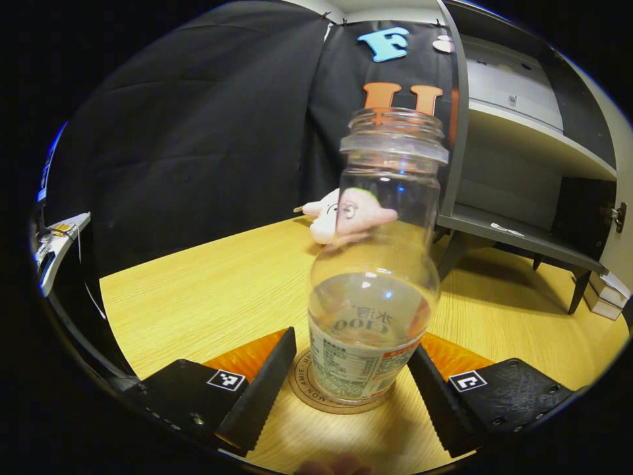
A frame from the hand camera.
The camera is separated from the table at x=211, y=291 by 22.5 centimeters.
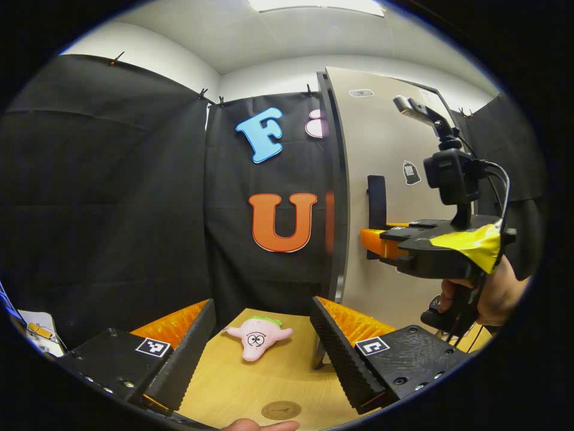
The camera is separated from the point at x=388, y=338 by 6.7 centimeters.
